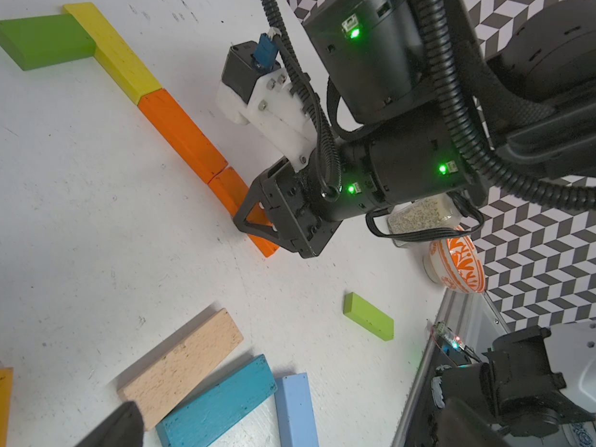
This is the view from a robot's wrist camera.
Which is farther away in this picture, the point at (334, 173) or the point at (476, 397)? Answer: The point at (476, 397)
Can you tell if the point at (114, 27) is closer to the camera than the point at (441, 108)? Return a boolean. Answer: False
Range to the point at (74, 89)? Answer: Approximately 9.9 inches
